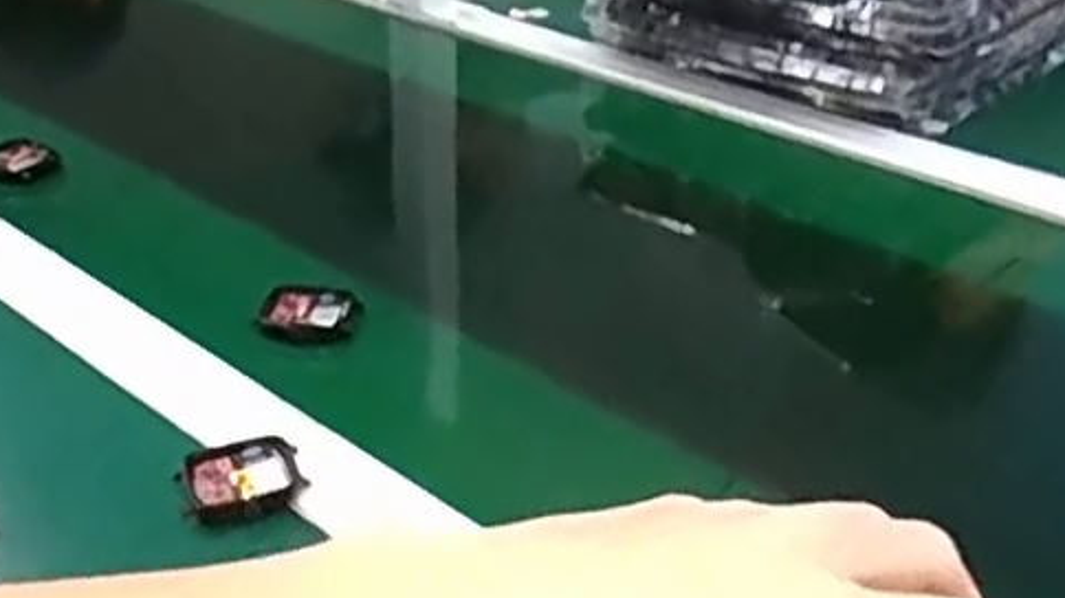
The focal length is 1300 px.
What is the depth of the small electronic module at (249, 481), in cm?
50.1
